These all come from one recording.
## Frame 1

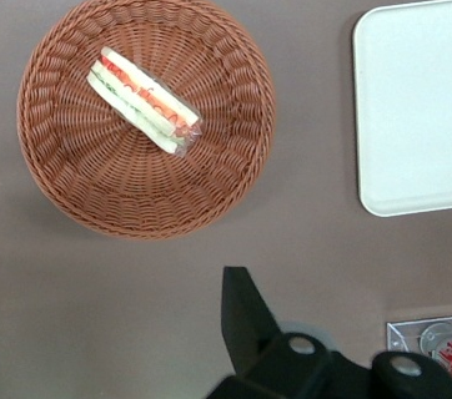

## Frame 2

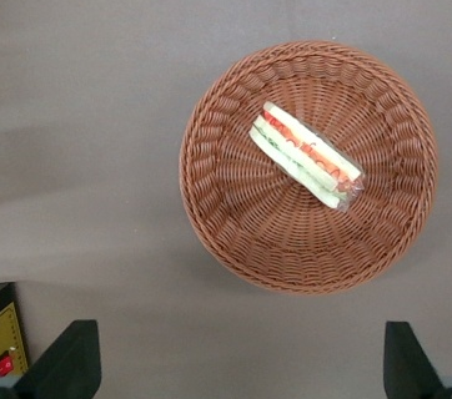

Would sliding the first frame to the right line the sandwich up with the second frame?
yes
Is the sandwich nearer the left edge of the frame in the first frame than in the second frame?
yes
